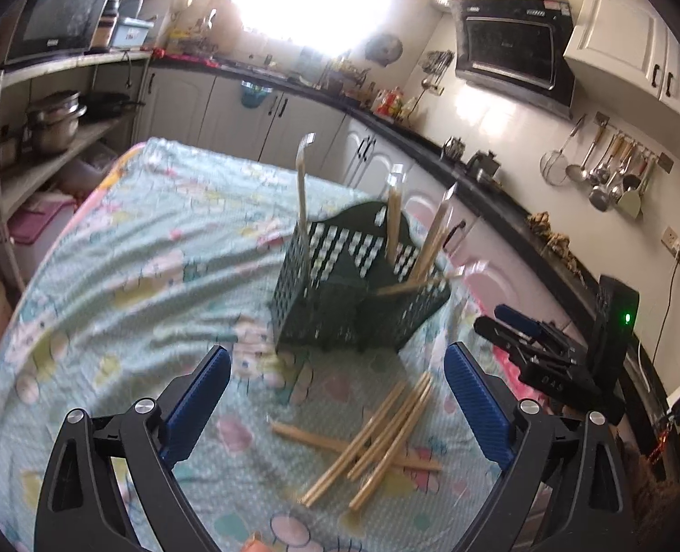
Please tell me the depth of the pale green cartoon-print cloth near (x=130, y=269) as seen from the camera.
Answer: around 10.0 inches
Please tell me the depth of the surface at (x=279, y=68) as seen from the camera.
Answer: around 59.1 inches
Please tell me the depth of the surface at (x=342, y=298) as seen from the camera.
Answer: around 10.1 inches
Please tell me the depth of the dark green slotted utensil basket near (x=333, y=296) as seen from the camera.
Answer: around 9.9 inches
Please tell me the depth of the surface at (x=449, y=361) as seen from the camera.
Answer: around 4.4 inches
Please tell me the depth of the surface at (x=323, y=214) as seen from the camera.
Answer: around 21.5 inches
